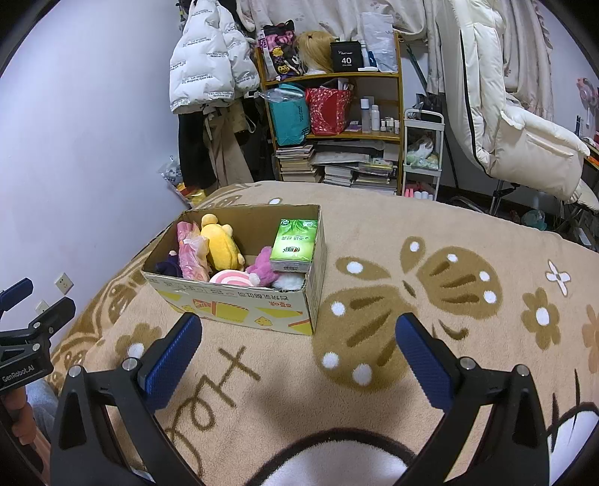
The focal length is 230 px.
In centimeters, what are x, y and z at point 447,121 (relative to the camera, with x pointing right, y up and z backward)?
(80.4, 68.3, -92.3)

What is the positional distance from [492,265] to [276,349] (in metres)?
0.398

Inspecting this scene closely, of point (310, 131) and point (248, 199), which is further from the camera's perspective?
point (310, 131)

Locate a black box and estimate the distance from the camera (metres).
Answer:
(346, 56), 0.769 metres

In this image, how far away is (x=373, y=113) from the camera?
0.977 metres

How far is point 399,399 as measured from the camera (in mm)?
207

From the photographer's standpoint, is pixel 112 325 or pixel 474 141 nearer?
pixel 112 325

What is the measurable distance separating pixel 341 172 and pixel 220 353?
3.607ft

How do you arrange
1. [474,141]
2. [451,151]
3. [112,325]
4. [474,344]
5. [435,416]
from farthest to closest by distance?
[451,151] → [474,141] → [112,325] → [474,344] → [435,416]

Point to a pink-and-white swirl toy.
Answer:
(232, 279)

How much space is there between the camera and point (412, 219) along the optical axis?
17.76 inches

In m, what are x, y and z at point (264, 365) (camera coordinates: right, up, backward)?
(-0.044, -0.152, -0.268)

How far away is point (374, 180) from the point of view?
1.155 m

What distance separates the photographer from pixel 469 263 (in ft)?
1.082

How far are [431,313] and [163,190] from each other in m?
1.419

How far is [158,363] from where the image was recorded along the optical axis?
0.211ft

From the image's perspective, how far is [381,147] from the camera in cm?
106.1

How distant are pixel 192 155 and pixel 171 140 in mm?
266

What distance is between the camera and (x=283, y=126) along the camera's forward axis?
104.3 centimetres

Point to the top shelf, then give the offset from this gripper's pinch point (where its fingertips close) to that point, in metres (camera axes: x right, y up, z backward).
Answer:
[337, 74], offset (0.173, 0.839, -0.712)
